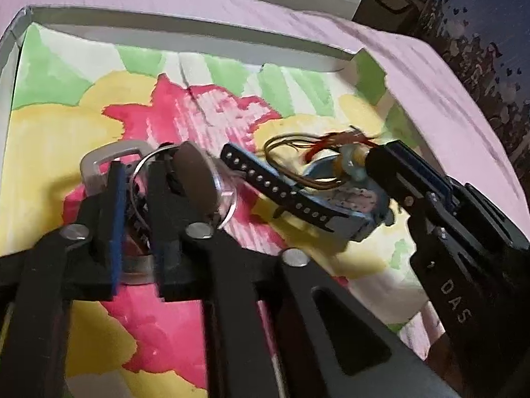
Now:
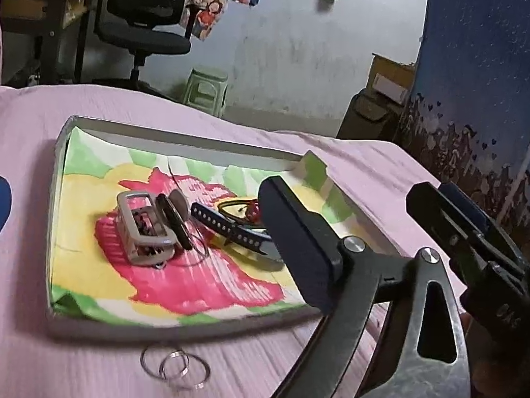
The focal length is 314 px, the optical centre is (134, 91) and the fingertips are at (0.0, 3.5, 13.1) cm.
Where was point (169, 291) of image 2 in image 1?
[190, 330]
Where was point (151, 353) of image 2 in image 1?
out of view
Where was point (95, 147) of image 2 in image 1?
[66, 50]
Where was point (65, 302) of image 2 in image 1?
out of view
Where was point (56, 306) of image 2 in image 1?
out of view
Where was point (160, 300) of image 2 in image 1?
[177, 359]
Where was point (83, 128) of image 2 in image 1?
[44, 22]
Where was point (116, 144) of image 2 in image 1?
[98, 42]
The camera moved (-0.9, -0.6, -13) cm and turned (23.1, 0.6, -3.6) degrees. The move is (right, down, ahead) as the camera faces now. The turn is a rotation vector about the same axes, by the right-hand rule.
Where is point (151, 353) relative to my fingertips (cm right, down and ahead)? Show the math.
Same point in image 1: out of view, so can't triangulate
Depth by eye ≈ 13.7 cm
Right of the camera ≈ 1.0 cm
Down from the camera ≈ 15.5 cm
From the fingertips = (right, down, depth) - fingertips = (1.0, 15.5, 13.7) - (0.0, 3.5, 13.1) = (1.0, 12.0, 0.6) cm
Between the fingers? no
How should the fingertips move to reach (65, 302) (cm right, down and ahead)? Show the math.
Same point in image 1: out of view, so can't triangulate
Depth by eye ≈ 12.8 cm
Right of the camera ≈ -3.4 cm
Down from the camera ≈ 10.5 cm
From the fingertips = (right, down, depth) - fingertips = (-3.4, 10.5, 12.8) - (0.0, 3.5, 13.1) = (-3.4, 7.0, -0.3) cm
Between the fingers? no
